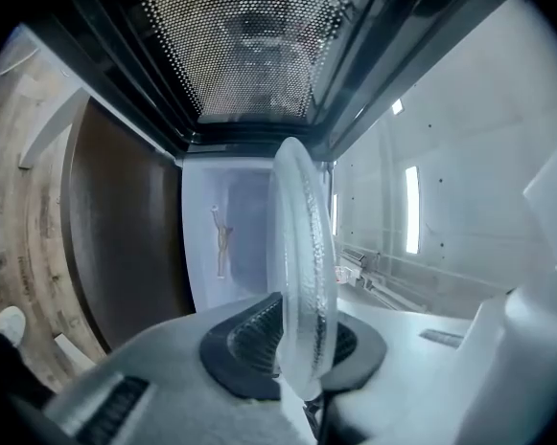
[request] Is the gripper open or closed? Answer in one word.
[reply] Closed
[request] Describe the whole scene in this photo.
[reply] A wide-angle wrist camera looks past a gripper at a pale, translucent-looking plate seen edge-on. Behind it are a dark-framed panel with a perforated mesh, a pale bluish rectangular area and a shiny light-coloured surface. A dark brown surface and a wood-look floor are on the left.
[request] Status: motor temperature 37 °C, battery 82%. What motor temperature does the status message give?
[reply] The motor temperature is 37 °C.
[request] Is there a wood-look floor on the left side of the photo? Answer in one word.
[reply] Yes
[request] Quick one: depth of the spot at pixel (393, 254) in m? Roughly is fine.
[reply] approx. 2.5m
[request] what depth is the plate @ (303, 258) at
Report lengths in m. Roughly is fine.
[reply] approx. 0.1m
